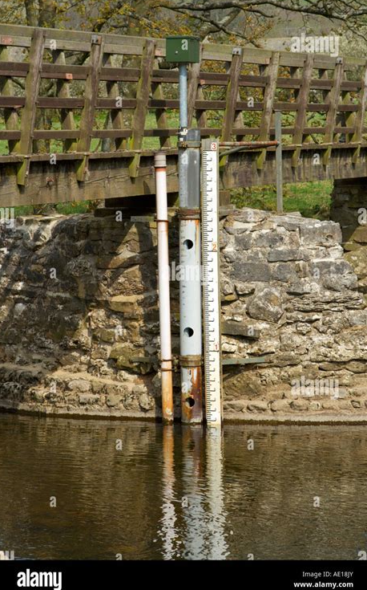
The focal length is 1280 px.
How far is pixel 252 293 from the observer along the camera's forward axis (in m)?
17.6

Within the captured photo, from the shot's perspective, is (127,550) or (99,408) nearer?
(127,550)

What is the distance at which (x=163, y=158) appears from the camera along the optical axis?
16.6 m

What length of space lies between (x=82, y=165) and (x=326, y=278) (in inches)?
171

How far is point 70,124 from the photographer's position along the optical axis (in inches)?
598

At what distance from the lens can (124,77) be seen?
15984 mm

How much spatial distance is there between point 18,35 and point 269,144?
5054 mm

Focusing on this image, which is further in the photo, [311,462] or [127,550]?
[311,462]

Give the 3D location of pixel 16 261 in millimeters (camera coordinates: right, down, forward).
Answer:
(-2519, -507, 19362)

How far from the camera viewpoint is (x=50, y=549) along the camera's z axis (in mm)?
11503

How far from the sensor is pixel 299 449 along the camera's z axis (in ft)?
50.9

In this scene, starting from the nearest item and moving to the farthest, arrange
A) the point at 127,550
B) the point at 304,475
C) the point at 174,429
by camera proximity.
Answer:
the point at 127,550
the point at 304,475
the point at 174,429

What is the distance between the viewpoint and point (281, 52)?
61.1ft

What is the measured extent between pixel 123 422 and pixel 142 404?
1.31ft

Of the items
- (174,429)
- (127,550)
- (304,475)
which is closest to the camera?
(127,550)

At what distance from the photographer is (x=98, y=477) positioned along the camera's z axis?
14.2 meters

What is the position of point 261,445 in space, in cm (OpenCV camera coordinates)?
(96, 184, 1576)

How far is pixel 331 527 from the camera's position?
12.2 metres

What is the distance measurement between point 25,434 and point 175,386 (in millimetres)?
2244

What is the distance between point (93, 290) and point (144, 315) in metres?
0.92

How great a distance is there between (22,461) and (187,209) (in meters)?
4.17

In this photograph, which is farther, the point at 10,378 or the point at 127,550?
the point at 10,378

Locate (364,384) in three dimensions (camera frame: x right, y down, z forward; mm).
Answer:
(2476, 1213, 17513)
